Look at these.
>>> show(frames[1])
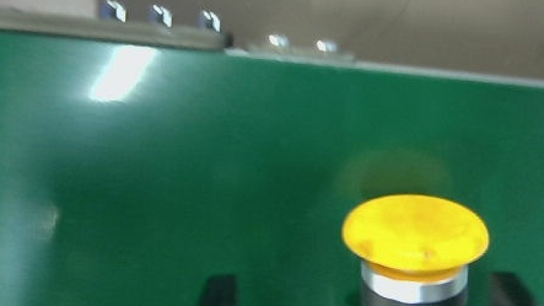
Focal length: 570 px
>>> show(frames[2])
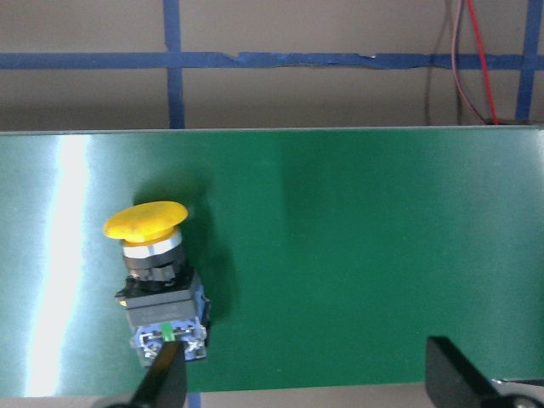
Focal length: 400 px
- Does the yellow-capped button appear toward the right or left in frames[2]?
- left
